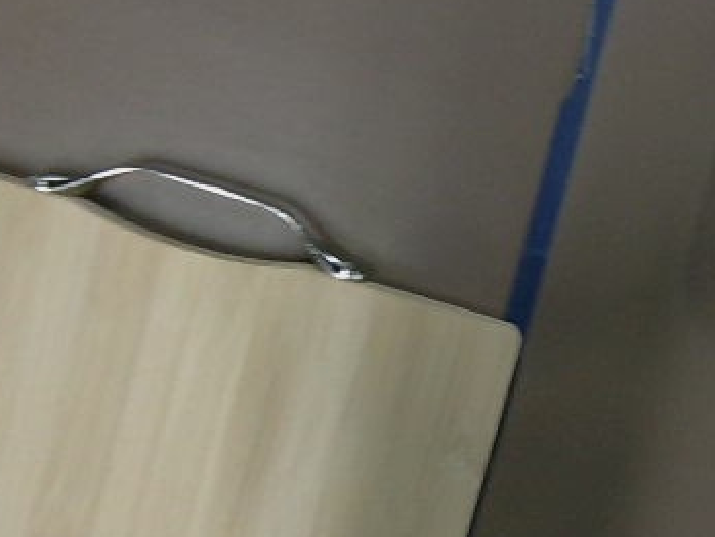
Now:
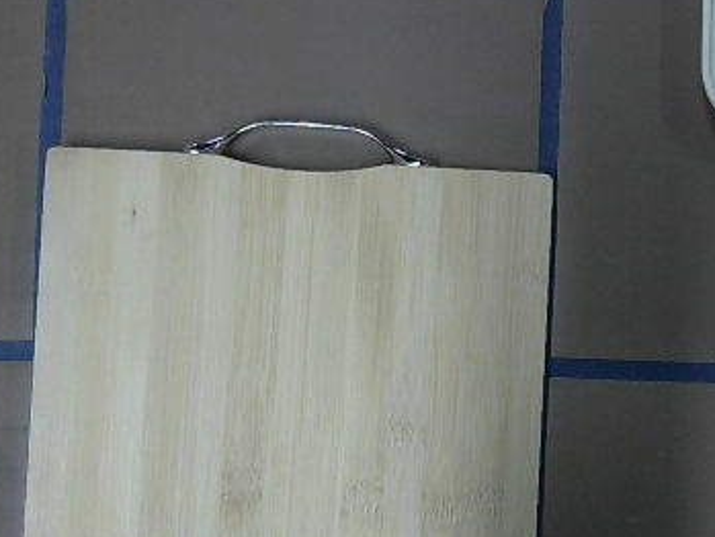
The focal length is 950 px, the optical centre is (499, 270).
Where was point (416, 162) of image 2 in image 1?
[344, 272]
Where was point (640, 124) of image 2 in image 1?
[653, 284]
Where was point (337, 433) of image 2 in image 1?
out of view
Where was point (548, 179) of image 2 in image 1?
[515, 332]
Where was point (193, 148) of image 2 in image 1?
[42, 183]
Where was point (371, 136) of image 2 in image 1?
[291, 221]
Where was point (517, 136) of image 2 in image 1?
[488, 263]
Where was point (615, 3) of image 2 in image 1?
[662, 115]
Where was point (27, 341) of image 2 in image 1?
out of view
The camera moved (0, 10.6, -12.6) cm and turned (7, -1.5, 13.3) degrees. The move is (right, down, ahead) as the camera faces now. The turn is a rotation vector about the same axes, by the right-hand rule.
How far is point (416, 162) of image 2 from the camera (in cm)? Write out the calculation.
In image 1: (344, 272)
Lens distortion: small
Without the rotation = (344, 272) rotated by (-7, 1.5, -13.3) degrees = (386, 421)
Disparity in y = 421 - 162 = 259 px
Pixels from centre = 421 - 270 = 151 px
Depth = (focal length · move down - pixels from centre · move ahead) / disparity = (950 · 10.6 - 151 · (-12.6)) / 259 = (10070 - (-1902.6)) / 259 = 11972.6 / 259 = 46.2 cm
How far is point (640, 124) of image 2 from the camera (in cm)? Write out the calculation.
In image 1: (653, 284)
Lens distortion: small
Without the rotation = (653, 284) rotated by (-7, 1.5, -13.3) degrees = (692, 361)
Disparity in y = 361 - 124 = 237 px
Pixels from centre = 361 - 270 = 91 px
Depth = (focal length · move down - pixels from centre · move ahead) / disparity = (950 · 10.6 - 91 · (-12.6)) / 237 = (10070 - (-1146.6)) / 237 = 11216.6 / 237 = 47.3 cm
